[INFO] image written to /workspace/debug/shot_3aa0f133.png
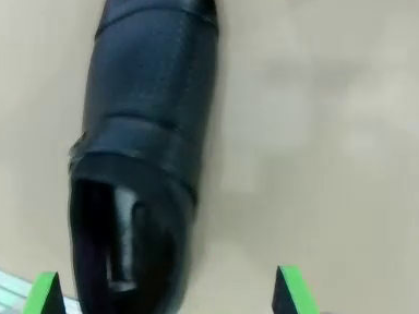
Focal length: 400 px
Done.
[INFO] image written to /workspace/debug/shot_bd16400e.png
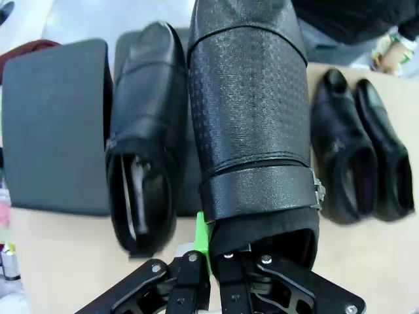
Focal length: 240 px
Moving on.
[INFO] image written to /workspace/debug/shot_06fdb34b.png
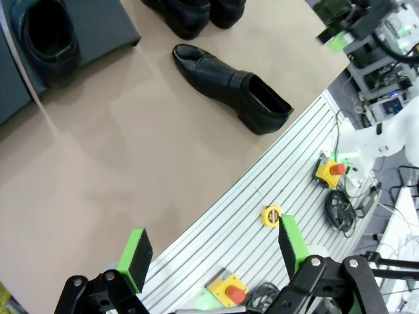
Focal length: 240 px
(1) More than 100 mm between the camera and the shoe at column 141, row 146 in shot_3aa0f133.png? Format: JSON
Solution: {"value": true}
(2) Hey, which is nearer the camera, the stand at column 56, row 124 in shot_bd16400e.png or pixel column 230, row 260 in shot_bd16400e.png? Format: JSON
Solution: {"value": "pixel column 230, row 260 in shot_bd16400e.png"}
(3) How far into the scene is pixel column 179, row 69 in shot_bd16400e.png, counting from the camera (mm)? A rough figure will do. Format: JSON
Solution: {"value_mm": 255}
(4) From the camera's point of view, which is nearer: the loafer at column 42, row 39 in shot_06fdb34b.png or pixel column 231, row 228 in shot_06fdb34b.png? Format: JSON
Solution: {"value": "loafer at column 42, row 39 in shot_06fdb34b.png"}
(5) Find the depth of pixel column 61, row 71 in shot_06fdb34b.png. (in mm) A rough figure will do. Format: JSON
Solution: {"value_mm": 261}
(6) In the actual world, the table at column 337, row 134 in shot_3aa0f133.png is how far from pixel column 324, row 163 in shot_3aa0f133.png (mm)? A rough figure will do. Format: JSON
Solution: {"value_mm": 22}
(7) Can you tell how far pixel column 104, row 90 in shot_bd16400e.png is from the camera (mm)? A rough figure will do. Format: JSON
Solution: {"value_mm": 288}
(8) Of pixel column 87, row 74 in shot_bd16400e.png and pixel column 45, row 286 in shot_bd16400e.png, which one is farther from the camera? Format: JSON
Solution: {"value": "pixel column 45, row 286 in shot_bd16400e.png"}
